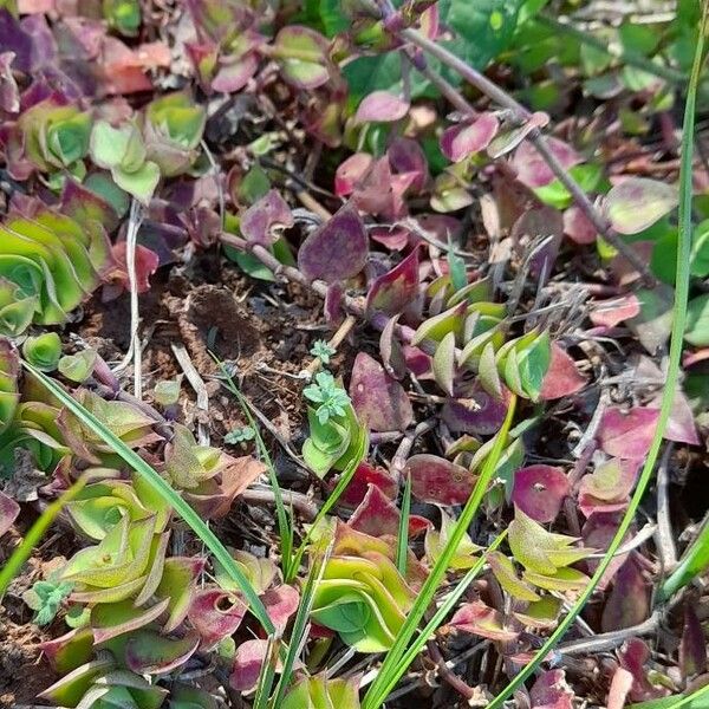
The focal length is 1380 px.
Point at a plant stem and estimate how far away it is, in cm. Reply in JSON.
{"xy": [535, 142], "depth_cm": 32.0}
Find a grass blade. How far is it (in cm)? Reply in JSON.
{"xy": [437, 568], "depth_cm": 27.1}
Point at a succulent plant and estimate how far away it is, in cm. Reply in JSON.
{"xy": [362, 592], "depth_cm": 28.4}
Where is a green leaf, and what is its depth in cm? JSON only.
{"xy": [138, 181], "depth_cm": 32.6}
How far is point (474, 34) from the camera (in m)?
0.353
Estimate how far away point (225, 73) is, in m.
0.346
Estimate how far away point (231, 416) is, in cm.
31.5
